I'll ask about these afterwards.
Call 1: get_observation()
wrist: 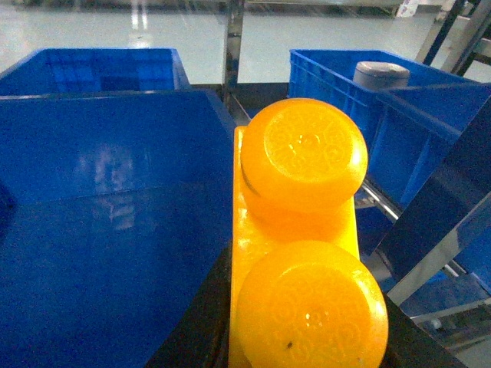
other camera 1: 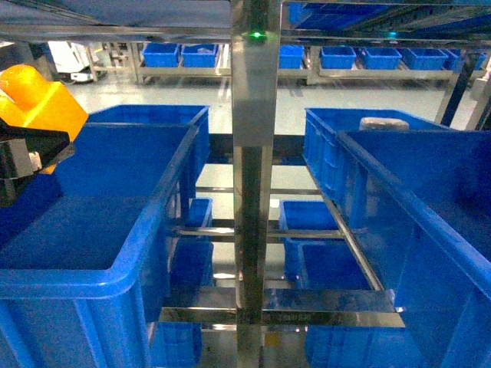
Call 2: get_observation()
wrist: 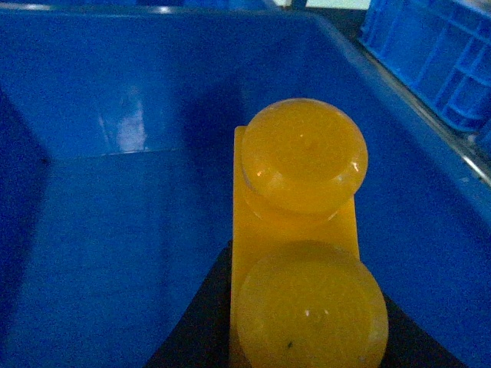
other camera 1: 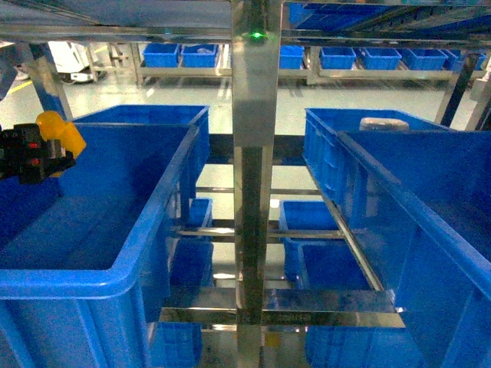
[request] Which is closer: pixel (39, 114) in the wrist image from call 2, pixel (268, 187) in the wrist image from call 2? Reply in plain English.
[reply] That's pixel (268, 187) in the wrist image from call 2.
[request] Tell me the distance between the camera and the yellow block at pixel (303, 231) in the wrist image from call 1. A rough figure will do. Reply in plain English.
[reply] It's 7 cm away.
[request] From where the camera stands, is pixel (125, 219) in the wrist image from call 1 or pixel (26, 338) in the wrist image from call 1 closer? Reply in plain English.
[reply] Should be pixel (26, 338) in the wrist image from call 1.
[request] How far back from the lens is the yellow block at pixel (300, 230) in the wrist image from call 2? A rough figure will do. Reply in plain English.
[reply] Roughly 7 cm from the viewpoint.
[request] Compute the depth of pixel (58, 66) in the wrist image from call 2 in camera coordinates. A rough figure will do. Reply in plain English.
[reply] About 30 cm from the camera.
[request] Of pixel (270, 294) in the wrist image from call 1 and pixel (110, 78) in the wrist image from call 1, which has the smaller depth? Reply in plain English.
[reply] Pixel (270, 294) in the wrist image from call 1, by the look of it.
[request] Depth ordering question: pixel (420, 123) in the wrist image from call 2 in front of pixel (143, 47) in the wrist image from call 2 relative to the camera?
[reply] Yes
